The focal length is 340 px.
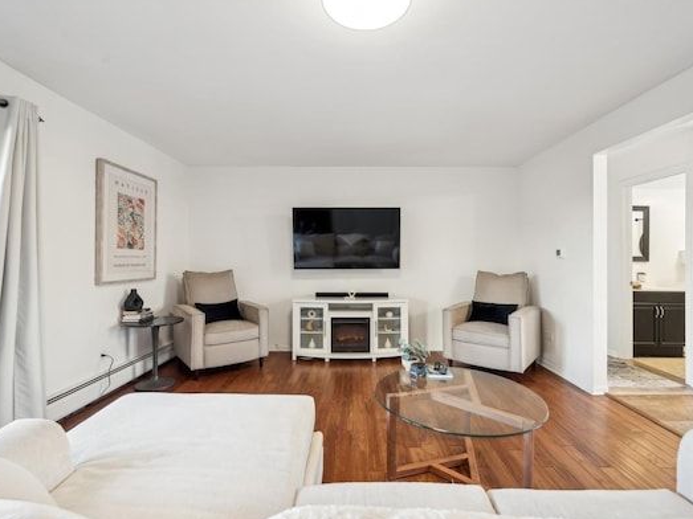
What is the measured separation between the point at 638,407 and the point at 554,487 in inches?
57.4

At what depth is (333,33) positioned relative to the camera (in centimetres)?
167

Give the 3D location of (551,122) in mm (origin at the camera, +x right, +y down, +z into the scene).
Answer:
(1684, -1122, 2813)

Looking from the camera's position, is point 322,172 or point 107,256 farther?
point 322,172

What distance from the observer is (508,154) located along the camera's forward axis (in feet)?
12.0

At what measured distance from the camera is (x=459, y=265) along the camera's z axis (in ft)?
13.7

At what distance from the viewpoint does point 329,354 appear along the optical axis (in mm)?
3712

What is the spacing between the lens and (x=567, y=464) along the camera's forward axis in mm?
1844

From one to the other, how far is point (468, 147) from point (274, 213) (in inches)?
90.4

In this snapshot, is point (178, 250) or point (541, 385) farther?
point (178, 250)

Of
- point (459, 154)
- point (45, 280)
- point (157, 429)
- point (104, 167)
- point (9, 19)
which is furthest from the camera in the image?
point (459, 154)

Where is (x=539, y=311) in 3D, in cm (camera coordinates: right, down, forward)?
(202, 55, 353)

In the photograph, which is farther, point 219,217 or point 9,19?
point 219,217

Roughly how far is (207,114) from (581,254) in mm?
3335

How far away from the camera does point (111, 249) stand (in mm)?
2832

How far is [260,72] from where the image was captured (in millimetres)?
2019

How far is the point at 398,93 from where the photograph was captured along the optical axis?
7.48 feet

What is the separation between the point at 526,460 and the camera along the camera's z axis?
1.48 meters

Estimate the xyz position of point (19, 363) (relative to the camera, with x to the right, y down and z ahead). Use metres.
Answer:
(-1.86, 0.59, 1.89)

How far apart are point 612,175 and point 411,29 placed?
11.2 ft

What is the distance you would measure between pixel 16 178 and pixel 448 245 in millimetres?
3875

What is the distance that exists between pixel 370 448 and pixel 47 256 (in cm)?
246

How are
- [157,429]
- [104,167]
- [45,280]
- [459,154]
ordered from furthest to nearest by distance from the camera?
[459,154]
[104,167]
[45,280]
[157,429]
